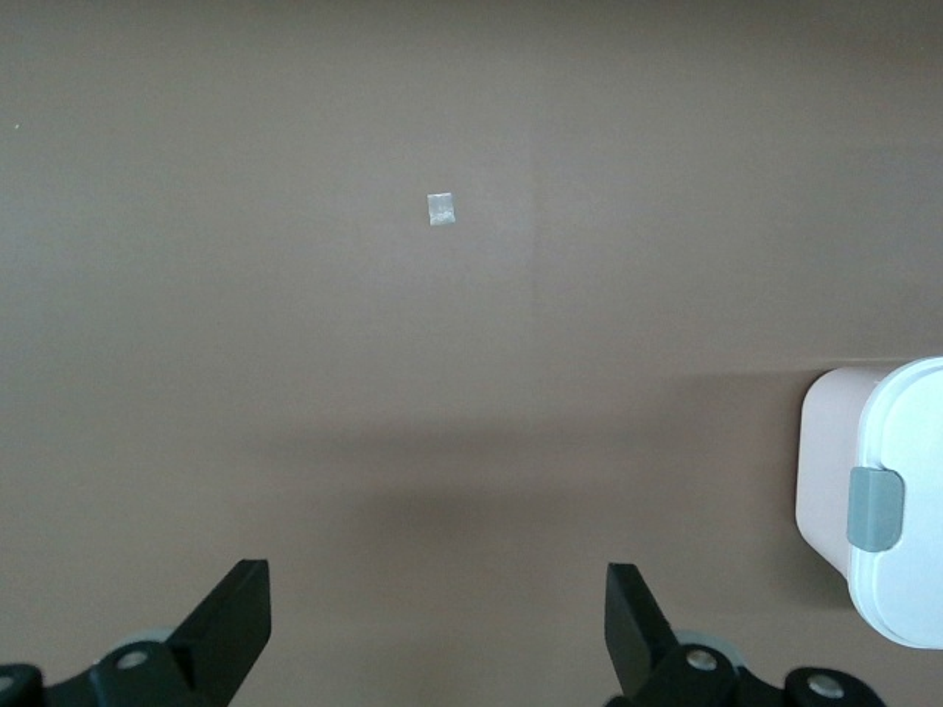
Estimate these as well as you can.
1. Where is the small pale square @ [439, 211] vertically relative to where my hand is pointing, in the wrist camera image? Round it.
Up: 17 cm.
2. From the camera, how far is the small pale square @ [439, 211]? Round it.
56 cm.
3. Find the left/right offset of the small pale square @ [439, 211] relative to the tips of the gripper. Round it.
Left: 3 cm.
